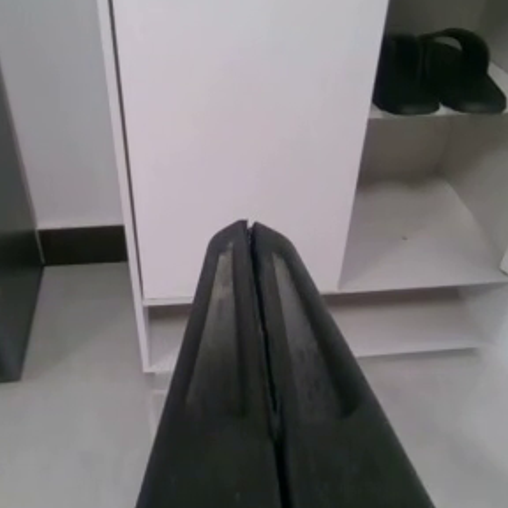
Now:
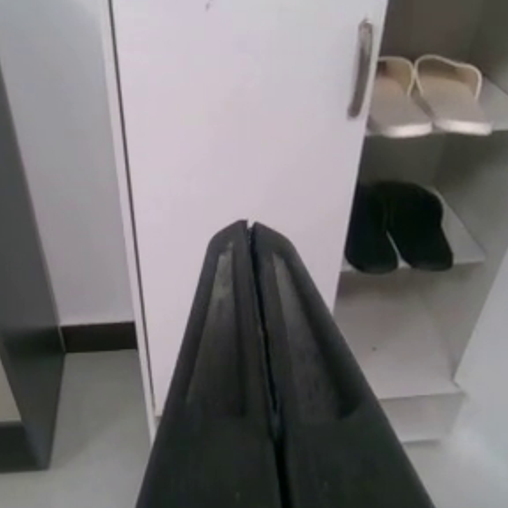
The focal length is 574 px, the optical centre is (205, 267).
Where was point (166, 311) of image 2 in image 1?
[155, 152]
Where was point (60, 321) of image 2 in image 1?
[38, 225]
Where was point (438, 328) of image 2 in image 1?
[477, 217]
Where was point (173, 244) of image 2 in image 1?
[163, 47]
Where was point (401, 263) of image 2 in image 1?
[442, 109]
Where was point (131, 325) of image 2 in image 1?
[120, 232]
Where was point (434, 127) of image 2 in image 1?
out of view
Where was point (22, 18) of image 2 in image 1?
out of view
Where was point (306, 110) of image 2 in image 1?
out of view
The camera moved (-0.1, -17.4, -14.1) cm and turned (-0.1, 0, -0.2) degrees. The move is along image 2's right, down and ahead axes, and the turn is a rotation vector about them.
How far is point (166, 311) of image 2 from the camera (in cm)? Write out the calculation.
In image 1: (155, 152)
Lens distortion: small
Without the rotation = (155, 152) rotated by (0.1, 0, 0.2) degrees = (155, 151)
Disparity in y = 151 - 311 = -160 px
Pixels from centre = 151 - 267 = -116 px
Depth = (focal length · move down - pixels from centre · move ahead) / disparity = (574 · (-17.4) - (-116) · (-14.1)) / (-160) = (-9987.6 - 1635.6) / (-160) = -11623.2 / (-160) = 72.6 cm
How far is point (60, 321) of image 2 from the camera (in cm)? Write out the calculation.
In image 1: (38, 225)
Lens distortion: small
Without the rotation = (38, 225) rotated by (0.1, 0, 0.2) degrees = (38, 223)
Disparity in y = 223 - 321 = -98 px
Pixels from centre = 223 - 267 = -44 px
Depth = (focal length · move down - pixels from centre · move ahead) / disparity = (574 · (-17.4) - (-44) · (-14.1)) / (-98) = (-9987.6 - 620.4) / (-98) = -10608 / (-98) = 108.2 cm
